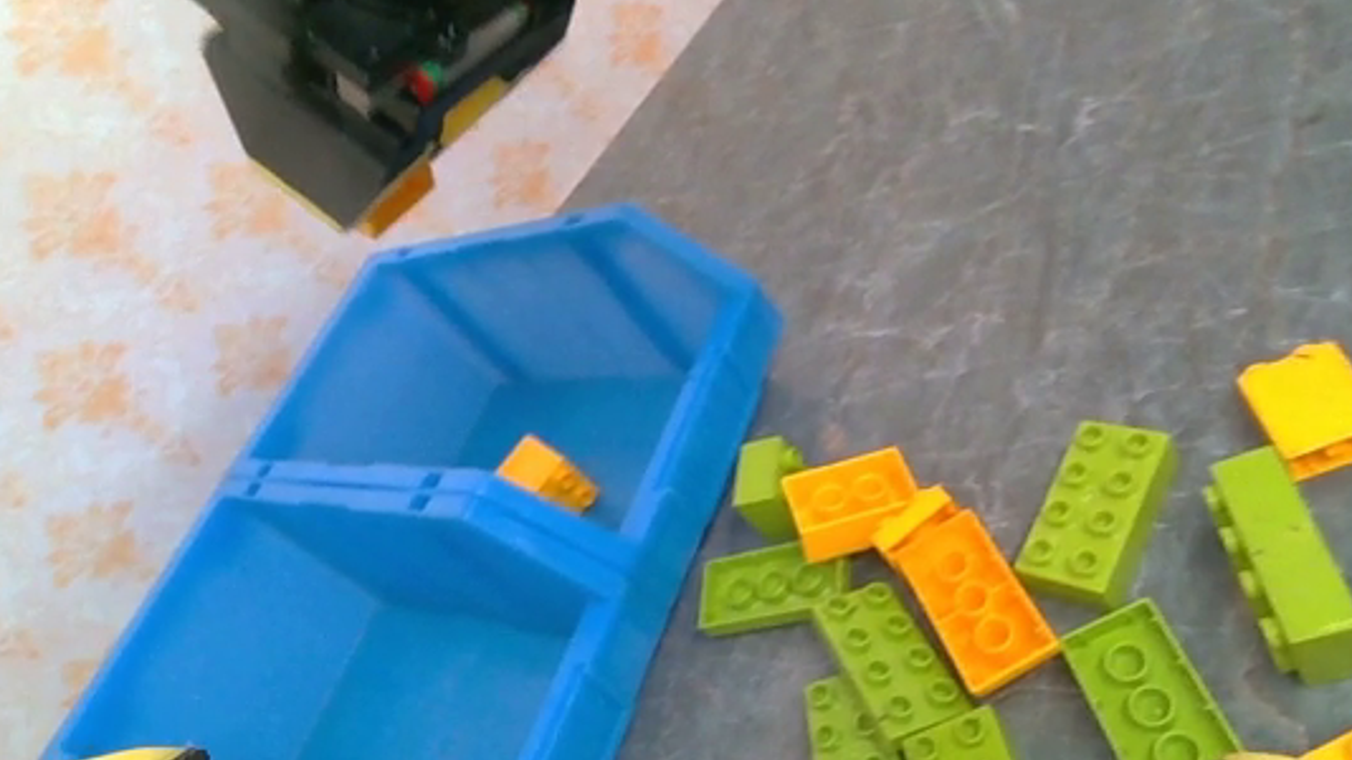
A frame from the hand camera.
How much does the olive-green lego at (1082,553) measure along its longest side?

approximately 0.064 m

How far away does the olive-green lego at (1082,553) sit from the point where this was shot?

approximately 0.330 m

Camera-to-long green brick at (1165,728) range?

approximately 0.297 m

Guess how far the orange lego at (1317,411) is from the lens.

approximately 0.321 m

